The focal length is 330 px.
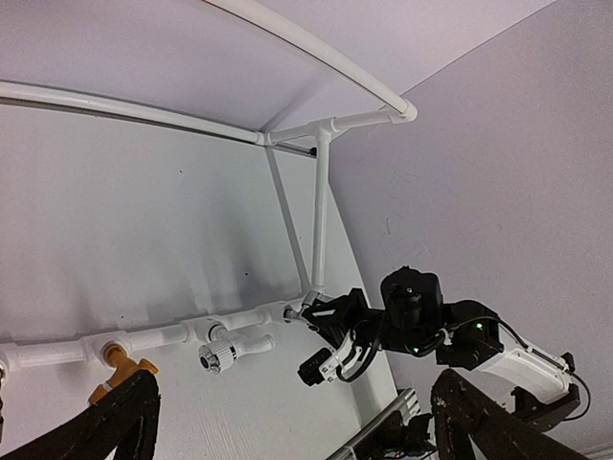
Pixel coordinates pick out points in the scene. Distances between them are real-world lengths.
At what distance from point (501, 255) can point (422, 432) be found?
1.416ft

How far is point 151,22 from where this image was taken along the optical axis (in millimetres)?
395

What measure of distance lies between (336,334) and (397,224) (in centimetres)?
47.4

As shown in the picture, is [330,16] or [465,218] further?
[465,218]

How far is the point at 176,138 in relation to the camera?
0.591 m

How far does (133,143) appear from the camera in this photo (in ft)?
1.690

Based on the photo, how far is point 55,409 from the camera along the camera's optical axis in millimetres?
274

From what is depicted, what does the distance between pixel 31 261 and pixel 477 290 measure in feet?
2.840

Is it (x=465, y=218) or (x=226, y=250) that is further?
(x=465, y=218)

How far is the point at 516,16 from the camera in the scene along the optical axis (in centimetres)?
56.4

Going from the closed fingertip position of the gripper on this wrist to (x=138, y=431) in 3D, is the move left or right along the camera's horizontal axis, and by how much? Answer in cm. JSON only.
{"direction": "left", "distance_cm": 4.9}

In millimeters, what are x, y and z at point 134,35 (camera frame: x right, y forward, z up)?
(-254, 405, 291)

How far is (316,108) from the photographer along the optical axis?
77.8 centimetres

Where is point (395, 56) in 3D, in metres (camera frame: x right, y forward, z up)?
(0.219, 0.650, 0.379)

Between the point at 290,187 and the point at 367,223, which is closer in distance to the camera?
the point at 290,187

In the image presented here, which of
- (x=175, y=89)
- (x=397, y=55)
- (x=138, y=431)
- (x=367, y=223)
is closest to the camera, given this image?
(x=138, y=431)

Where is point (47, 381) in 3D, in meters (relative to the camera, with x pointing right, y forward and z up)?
(-0.305, 0.283, -0.192)

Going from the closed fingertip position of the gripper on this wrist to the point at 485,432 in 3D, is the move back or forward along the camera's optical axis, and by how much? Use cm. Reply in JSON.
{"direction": "back", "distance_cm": 3.3}

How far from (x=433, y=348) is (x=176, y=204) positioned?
0.459m

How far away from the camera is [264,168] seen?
75.0 centimetres

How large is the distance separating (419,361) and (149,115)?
0.861 m

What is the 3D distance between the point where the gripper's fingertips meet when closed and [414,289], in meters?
0.305

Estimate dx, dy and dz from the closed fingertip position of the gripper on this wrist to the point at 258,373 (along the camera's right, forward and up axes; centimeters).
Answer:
(-6.8, 41.9, -20.2)

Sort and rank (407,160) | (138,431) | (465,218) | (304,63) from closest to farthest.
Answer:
1. (138,431)
2. (304,63)
3. (465,218)
4. (407,160)

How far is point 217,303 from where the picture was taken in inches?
20.40

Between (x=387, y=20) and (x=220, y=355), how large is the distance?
2.081ft

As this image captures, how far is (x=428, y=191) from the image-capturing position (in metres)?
0.779
